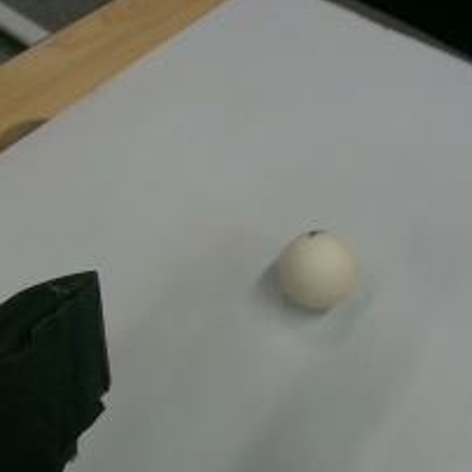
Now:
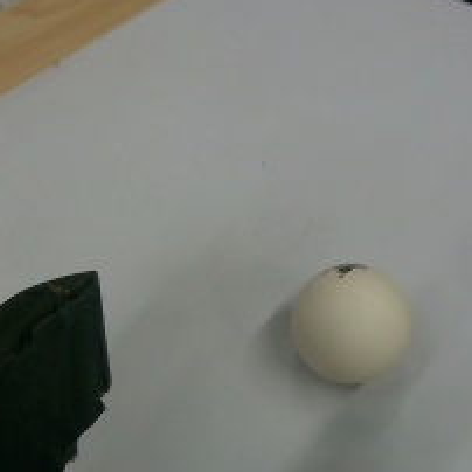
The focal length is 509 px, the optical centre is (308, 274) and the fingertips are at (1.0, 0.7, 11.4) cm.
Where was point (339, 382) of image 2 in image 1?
[313, 308]
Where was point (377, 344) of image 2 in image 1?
[335, 280]
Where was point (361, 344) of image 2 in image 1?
[324, 280]
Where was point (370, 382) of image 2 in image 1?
[333, 308]
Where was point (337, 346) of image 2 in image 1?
[309, 282]
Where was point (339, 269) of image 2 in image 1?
[309, 234]
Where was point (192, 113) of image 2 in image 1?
[199, 127]
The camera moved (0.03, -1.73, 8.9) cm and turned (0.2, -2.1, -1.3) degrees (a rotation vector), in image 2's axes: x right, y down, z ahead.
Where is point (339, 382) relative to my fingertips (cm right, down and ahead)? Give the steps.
Same point in image 1: (313, 308)
Lens distortion: small
Corrected for the turn = (313, 308) rotated by (-0.2, 2.1, 1.3) degrees = (331, 310)
Shift in y = 310 − 382 = -72 px
Pixels from centre = 310 − 274 = 36 px
Depth = (focal length × move down − pixels from centre × move ahead) ÷ shift = (509 × (-1.73) − 36 × 8.9) ÷ (-72) = (-880.57 − 320.4) ÷ (-72) = -1200.97 ÷ (-72) = 16.7 cm
Right of the camera = (x − centre x) × depth ÷ focal length = (339 − 308) × 16.7 ÷ 509 = 1.0 cm
Down from the camera = (y − centre y) × depth ÷ focal length = (382 − 274) × 16.7 ÷ 509 = 3.5 cm
From the fingertips = (right, down, depth) − fingertips = (1.0, 3.5, 16.7) − (1.0, 0.7, 11.4) = (0.0, 2.8, 5.3) cm
If I closed now, would that point be between the fingertips? no
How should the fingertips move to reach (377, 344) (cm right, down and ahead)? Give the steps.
Same point in image 1: (335, 280)
Lens distortion: small
Corrected for the turn = (335, 280) rotated by (-0.2, 2.1, 1.3) degrees = (354, 283)
Shift in y = 283 − 344 = -61 px
Pixels from centre = 283 − 274 = 9 px
Depth = (focal length × move down − pixels from centre × move ahead) ÷ shift = (509 × (-1.73) − 9 × 8.9) ÷ (-61) = (-880.57 − 80.1) ÷ (-61) = -960.67 ÷ (-61) = 15.7 cm
Right of the camera = (x − centre x) × depth ÷ focal length = (377 − 308) × 15.7 ÷ 509 = 2.1 cm
Down from the camera = (y − centre y) × depth ÷ focal length = (344 − 274) × 15.7 ÷ 509 = 2.2 cm
From the fingertips = (right, down, depth) − fingertips = (2.1, 2.2, 15.7) − (1.0, 0.7, 11.4) = (1.1, 1.5, 4.3) cm
If I closed now, would that point be between the fingertips? no
